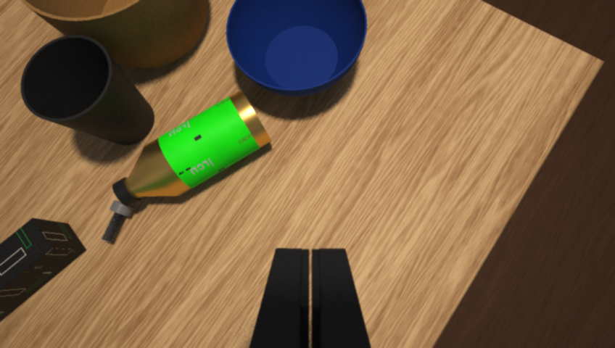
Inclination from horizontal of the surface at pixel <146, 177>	36°
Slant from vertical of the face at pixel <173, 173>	50°
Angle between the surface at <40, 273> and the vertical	0°
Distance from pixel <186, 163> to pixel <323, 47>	22.1 cm
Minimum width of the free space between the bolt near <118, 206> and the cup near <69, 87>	6.9 cm
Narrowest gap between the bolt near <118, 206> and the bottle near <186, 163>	0.6 cm
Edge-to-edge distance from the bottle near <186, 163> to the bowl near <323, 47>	1.5 cm
